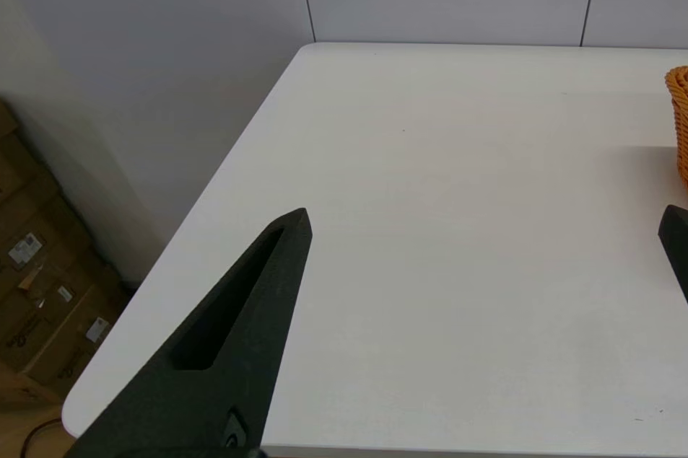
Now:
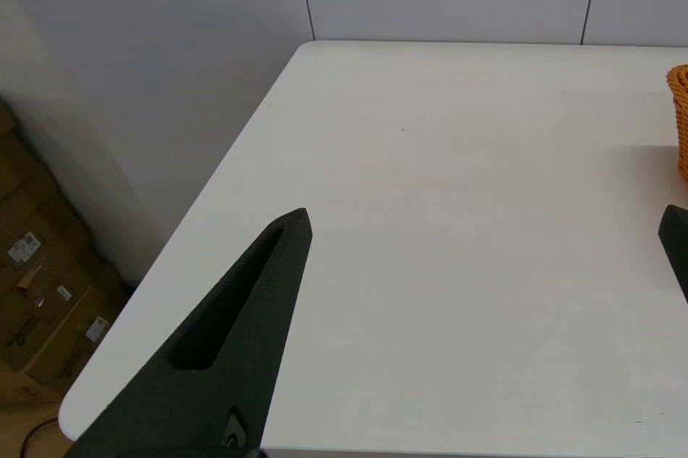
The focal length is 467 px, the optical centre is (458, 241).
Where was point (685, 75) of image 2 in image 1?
[684, 76]
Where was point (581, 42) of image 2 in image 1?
[581, 44]
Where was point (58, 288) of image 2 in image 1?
[59, 289]
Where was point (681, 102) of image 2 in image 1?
[680, 102]
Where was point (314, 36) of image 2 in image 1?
[315, 38]
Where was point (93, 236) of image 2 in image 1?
[94, 237]
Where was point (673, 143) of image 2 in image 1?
[672, 143]
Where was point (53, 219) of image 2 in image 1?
[53, 220]
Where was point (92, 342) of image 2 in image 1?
[92, 343]
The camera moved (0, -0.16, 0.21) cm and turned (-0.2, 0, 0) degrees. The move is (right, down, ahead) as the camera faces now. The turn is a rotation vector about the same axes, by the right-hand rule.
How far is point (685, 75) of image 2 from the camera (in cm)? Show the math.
Match in image 1: (684, 76)
Lens distortion: small
Corrected for the turn = (684, 76) rotated by (0.2, 0, 0) degrees = (684, 74)
Disparity in x = 684 - 685 = -1 px, too small to triangulate
Depth by eye: about 44.0 cm
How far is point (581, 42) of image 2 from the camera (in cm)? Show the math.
Match in image 1: (581, 44)
Lens distortion: small
Corrected for the turn = (581, 44) rotated by (0.2, 0, 0) degrees = (581, 42)
Disparity in x = 581 - 581 = 0 px, too small to triangulate
Depth by eye: about 68.7 cm
